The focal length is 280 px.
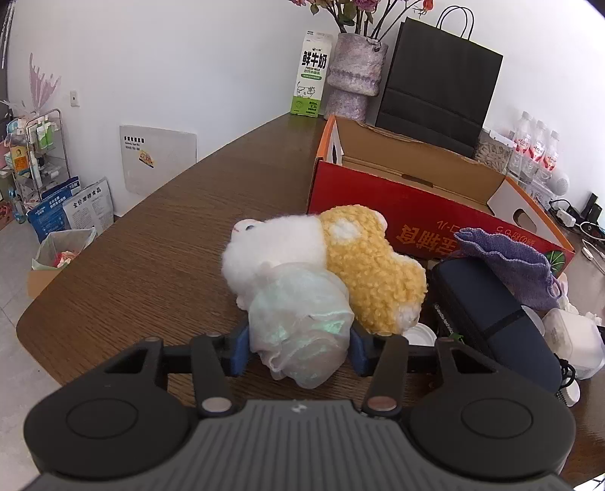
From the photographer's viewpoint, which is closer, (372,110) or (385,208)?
(385,208)

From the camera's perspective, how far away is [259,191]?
320 millimetres

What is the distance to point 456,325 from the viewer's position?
16.9cm

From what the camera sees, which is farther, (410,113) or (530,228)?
(410,113)

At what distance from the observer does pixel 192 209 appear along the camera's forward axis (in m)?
0.271

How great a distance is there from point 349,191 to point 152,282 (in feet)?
0.571

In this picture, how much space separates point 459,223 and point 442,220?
18mm

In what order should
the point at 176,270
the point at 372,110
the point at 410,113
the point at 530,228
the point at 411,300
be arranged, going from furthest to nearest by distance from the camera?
1. the point at 372,110
2. the point at 410,113
3. the point at 530,228
4. the point at 176,270
5. the point at 411,300

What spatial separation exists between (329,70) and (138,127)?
796 millimetres

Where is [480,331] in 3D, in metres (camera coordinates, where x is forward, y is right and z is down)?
(0.152, 0.118, 0.052)

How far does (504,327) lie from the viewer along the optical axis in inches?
5.90

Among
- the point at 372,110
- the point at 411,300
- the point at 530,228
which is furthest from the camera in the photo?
the point at 372,110

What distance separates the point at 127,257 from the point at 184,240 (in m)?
0.054

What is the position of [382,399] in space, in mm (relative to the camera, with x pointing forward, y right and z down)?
(61, 20, 37)

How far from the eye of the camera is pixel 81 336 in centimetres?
14.1

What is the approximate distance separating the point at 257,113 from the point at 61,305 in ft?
2.634

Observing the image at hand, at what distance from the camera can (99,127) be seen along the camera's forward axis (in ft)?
3.182

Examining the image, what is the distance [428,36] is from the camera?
0.464 m

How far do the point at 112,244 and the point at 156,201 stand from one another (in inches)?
3.08

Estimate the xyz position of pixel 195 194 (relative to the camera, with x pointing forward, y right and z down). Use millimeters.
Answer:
(293, -116, -65)

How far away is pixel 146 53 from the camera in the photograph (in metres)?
0.728

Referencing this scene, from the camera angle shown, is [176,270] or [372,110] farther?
[372,110]

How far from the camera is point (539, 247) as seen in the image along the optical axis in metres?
0.223
